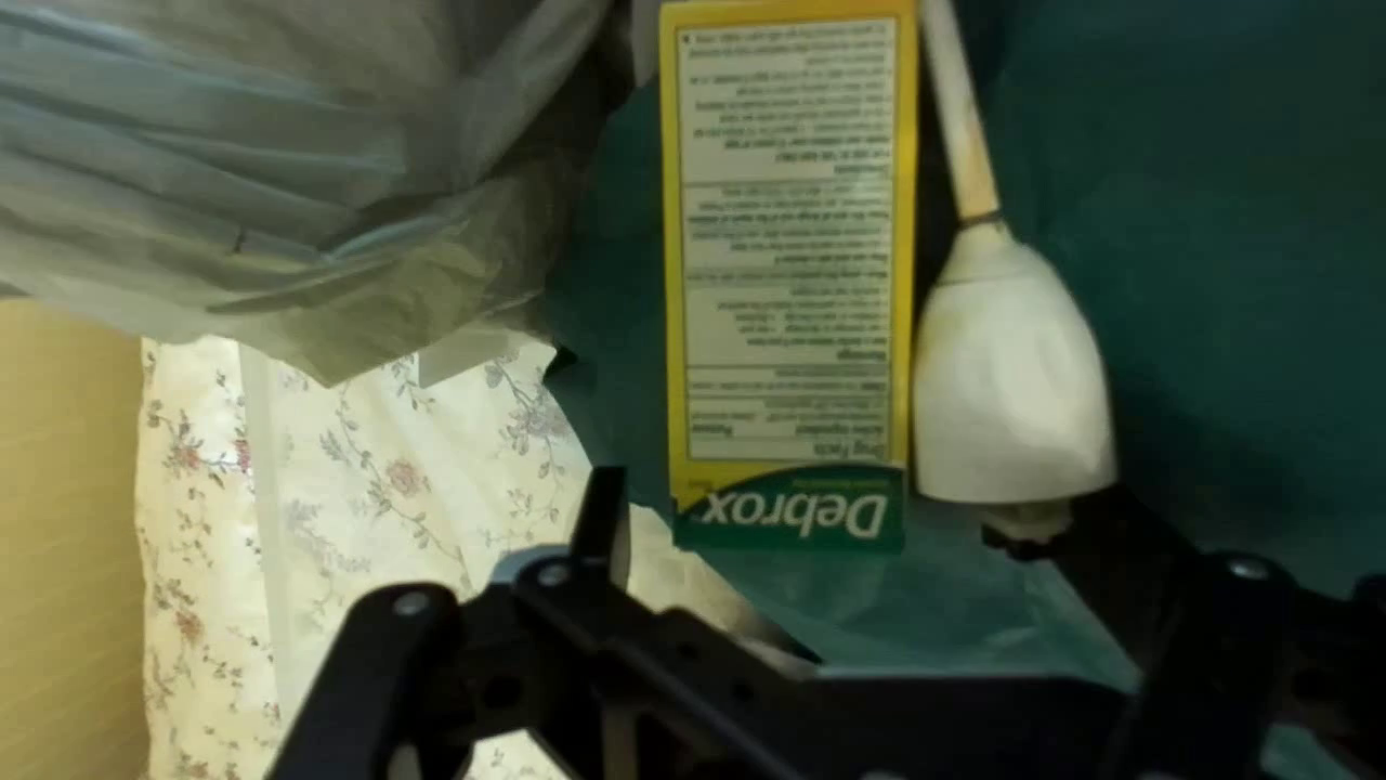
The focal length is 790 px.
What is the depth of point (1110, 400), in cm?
14.1
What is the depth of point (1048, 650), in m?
0.16
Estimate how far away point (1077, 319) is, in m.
0.14
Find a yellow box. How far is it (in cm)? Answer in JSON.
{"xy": [786, 74], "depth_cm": 13.6}
